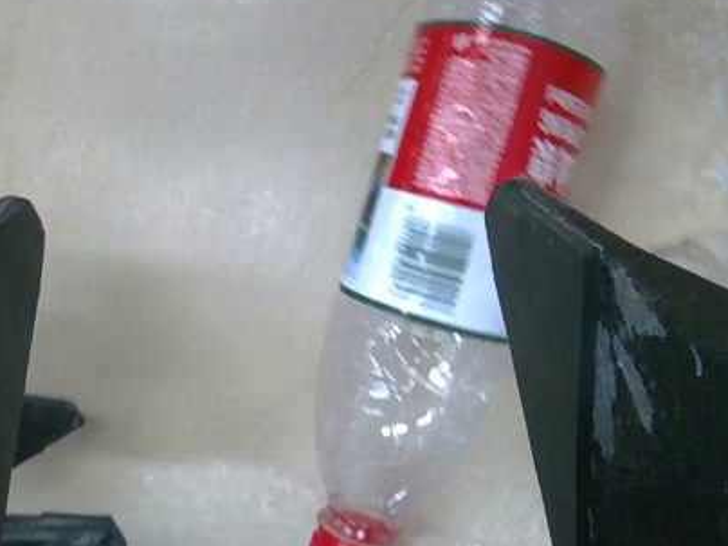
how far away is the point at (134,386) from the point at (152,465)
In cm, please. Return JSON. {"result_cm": 3.8}
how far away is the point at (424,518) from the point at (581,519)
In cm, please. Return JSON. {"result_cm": 20.3}
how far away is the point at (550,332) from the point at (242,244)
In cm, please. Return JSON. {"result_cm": 25.8}
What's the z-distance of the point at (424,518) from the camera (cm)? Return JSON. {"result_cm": 30.1}
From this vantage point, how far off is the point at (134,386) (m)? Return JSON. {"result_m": 0.348}
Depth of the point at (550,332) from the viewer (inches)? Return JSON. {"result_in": 4.6}
